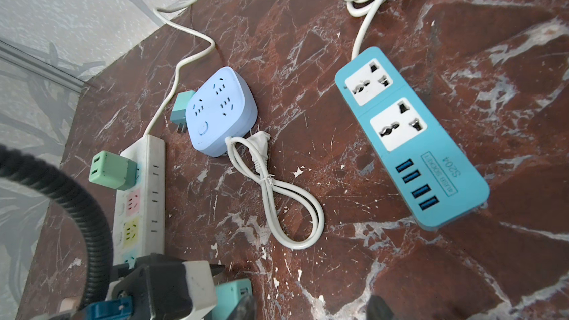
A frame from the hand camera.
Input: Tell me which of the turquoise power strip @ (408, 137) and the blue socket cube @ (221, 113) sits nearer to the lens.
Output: The turquoise power strip.
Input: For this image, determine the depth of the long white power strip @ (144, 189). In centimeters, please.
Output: 33.3 centimeters.
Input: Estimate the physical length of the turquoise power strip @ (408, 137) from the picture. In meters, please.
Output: 0.157 meters.
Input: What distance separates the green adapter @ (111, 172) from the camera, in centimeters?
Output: 31.8 centimeters.
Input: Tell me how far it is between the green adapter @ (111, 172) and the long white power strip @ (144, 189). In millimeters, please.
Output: 45 millimeters.
